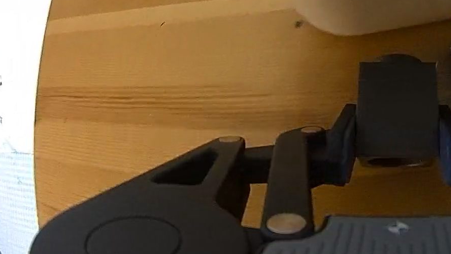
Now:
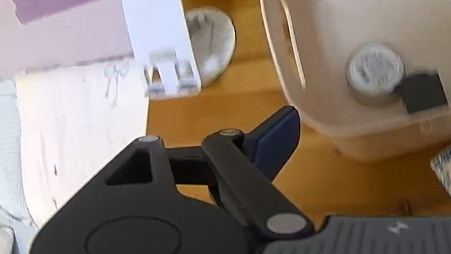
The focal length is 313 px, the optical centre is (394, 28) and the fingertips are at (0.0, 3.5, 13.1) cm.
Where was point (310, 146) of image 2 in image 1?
[257, 10]
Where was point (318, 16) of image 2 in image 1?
out of view
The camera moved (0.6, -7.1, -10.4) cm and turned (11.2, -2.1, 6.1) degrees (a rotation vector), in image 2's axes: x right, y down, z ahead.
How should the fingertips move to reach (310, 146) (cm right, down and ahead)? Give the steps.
In image 1: (257, 10)
Lens distortion: too large to triangulate
Depth ≈ 24.7 cm
Right of the camera ≈ -7.2 cm
Down from the camera ≈ 10.2 cm
Offset = (right, down, depth) - fingertips = (-7.2, 10.2, 24.7) - (0.0, 3.5, 13.1) = (-7.2, 6.7, 11.6) cm
Is that point where the fingertips would close? no
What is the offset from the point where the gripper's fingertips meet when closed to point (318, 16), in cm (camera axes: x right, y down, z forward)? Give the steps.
In image 1: out of view, so can't triangulate
Depth ≈ 29.4 cm
Right of the camera ≈ -7.3 cm
Down from the camera ≈ -1.1 cm
Offset = (right, down, depth) - fingertips = (-7.3, -1.1, 29.4) - (0.0, 3.5, 13.1) = (-7.3, -4.6, 16.3) cm
Is that point where the fingertips would close? no
